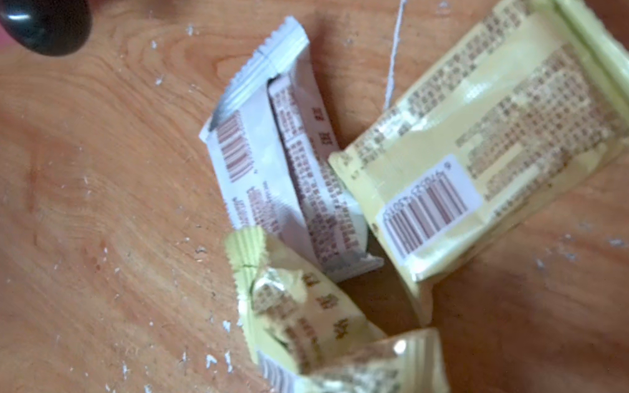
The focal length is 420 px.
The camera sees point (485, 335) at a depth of 10.7 centimetres.
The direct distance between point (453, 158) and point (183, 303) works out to 12.1 centimetres.
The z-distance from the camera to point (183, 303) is 17.2 centimetres.
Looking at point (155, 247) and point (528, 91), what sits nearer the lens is point (528, 91).
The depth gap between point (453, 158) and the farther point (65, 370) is 11.9 centimetres.
